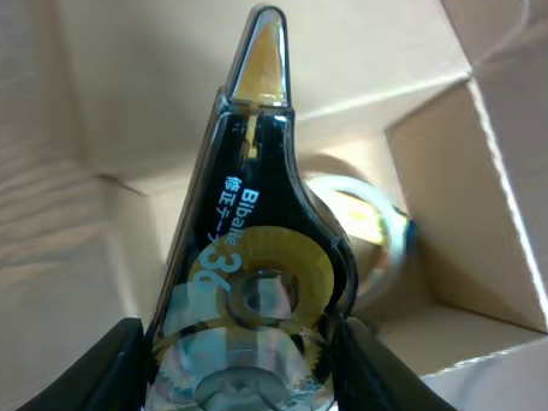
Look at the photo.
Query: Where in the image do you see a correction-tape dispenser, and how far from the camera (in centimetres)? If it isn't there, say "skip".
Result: <251, 202>, 7 cm
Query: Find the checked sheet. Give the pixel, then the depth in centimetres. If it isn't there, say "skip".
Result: skip
